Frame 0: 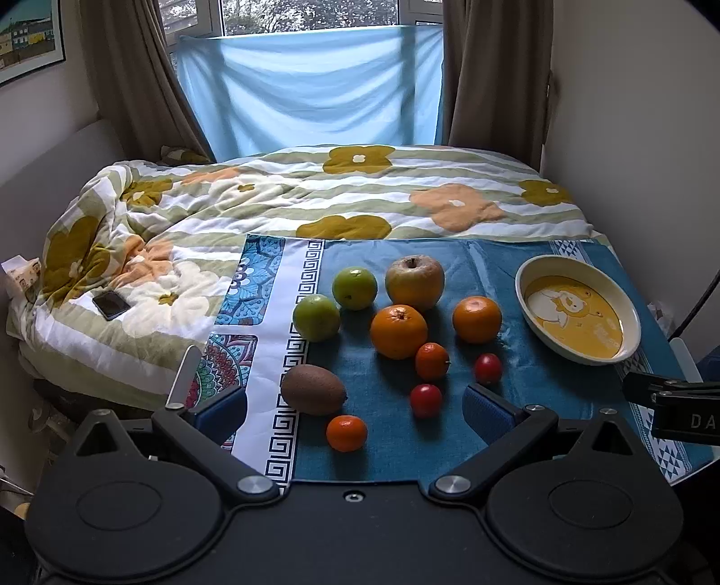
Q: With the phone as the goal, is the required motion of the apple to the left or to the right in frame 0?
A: Left.
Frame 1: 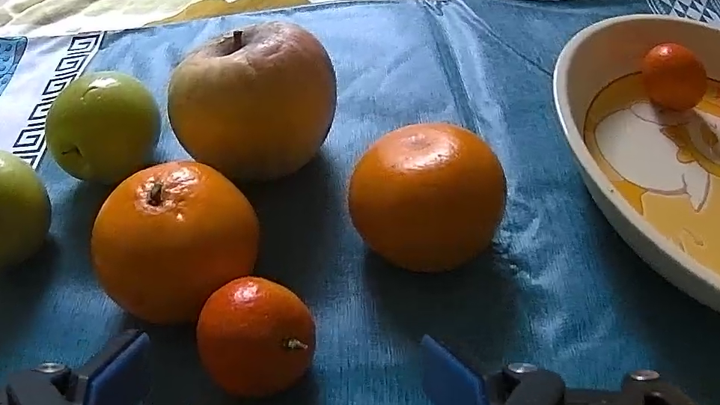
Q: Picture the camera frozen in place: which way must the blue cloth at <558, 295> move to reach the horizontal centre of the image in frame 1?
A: Left.
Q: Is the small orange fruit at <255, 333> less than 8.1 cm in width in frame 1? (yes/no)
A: Yes.
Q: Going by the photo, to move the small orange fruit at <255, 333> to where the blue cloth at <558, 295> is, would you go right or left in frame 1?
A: Right.
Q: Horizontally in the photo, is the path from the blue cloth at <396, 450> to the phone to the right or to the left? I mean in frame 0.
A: Left.
